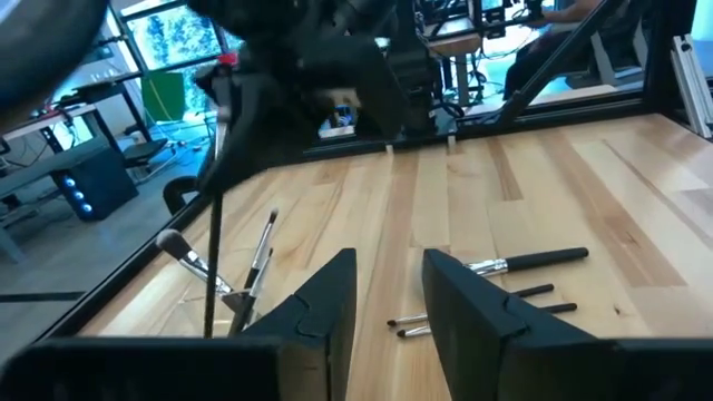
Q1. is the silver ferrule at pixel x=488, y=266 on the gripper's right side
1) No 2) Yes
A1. 2

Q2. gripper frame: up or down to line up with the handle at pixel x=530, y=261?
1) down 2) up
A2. 1

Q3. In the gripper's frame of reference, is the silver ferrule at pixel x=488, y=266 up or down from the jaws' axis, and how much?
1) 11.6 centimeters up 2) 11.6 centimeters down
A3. 2

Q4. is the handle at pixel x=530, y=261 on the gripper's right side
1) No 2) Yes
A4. 2

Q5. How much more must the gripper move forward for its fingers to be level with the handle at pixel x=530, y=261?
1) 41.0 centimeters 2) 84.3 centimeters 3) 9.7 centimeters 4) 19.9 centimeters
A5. 4

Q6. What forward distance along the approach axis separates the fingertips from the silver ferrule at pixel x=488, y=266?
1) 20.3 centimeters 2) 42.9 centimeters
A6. 1

